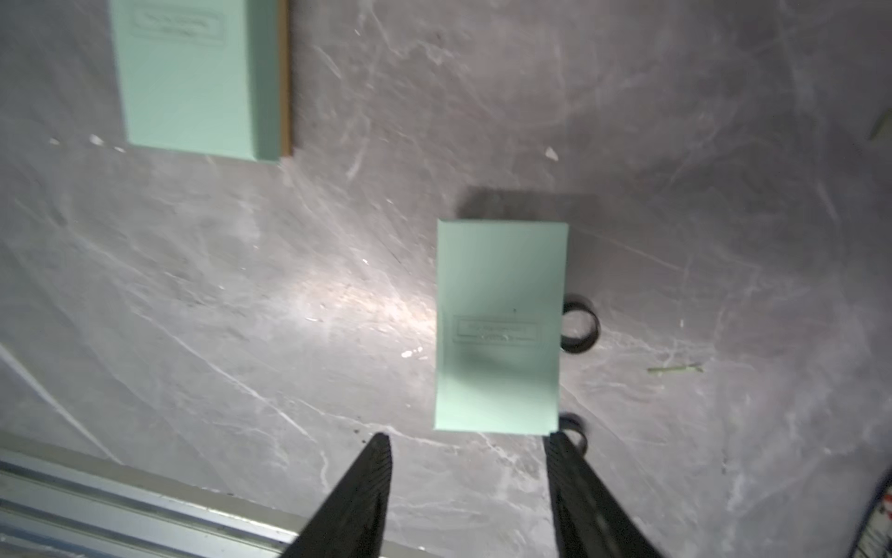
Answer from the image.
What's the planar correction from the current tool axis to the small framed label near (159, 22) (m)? Left: 0.105 m, then up: 0.112 m.
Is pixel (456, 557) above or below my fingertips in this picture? Below.
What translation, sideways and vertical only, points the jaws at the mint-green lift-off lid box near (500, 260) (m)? Right: 0.014 m, then up: 0.040 m.
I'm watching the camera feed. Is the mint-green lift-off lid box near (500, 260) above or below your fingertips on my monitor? Above.
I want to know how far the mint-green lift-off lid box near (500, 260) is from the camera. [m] 0.116 m.
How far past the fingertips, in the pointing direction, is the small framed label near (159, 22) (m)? 0.070 m.
